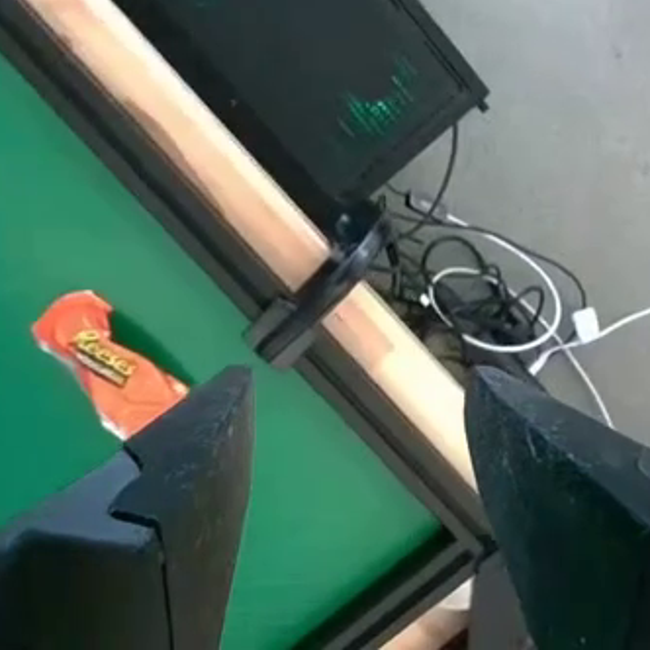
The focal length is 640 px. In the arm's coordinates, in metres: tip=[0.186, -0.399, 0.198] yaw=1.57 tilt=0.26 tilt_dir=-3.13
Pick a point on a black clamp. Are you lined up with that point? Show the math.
Black clamp: at (282, 329)
Where the gripper would land: (340, 304)
Offset right in the picture ≈ -0.024 m
Offset up in the picture ≈ -0.012 m
Picture right, in the arm's axes = (cos(yaw), sin(yaw)) = (cos(1.57), sin(1.57)) = (0.001, 1.000)
Picture up, in the arm's axes = (-sin(yaw), cos(yaw)) = (-1.000, 0.001)
Move = offset right × picture right + offset up × picture up = -0.024 × (0.001, 1.000) + (-0.012) × (-1.000, 0.001) = (0.012, -0.024) m
Goal = tip + move = (0.186, -0.399) + (0.012, -0.024) = (0.198, -0.423) m
Length of the move = √(0.012² + (-0.024)²) = 0.027 m
Lined up (within 0.02 m)? 0.027 ≥ 0.02, so no
